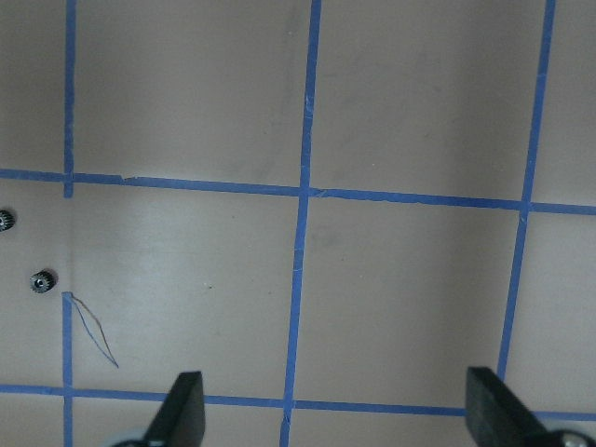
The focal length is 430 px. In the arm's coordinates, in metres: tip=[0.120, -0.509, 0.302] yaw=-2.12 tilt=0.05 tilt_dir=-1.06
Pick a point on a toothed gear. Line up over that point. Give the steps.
Toothed gear: at (42, 281)
Spot straight below the gripper: (305, 257)
Error right in the image ≈ -0.280 m
Error up in the image ≈ -0.017 m
Image right, in the arm's axes = (cos(yaw), sin(yaw)) = (cos(-2.12), sin(-2.12)) = (-0.522, -0.853)
Image up, in the arm's axes = (-sin(yaw), cos(yaw)) = (0.853, -0.522)
Move = error right · image right + error up · image up = -0.280 · (-0.522, -0.853) + (-0.017) · (0.853, -0.522) = (0.132, 0.248) m
Target = tip + move = (0.120, -0.509) + (0.132, 0.248) = (0.252, -0.261) m
Length of the move = √(0.132² + 0.248²) = 0.281 m
Lined up to begin with (within 0.02 m)? 0.281 ≥ 0.02, so no
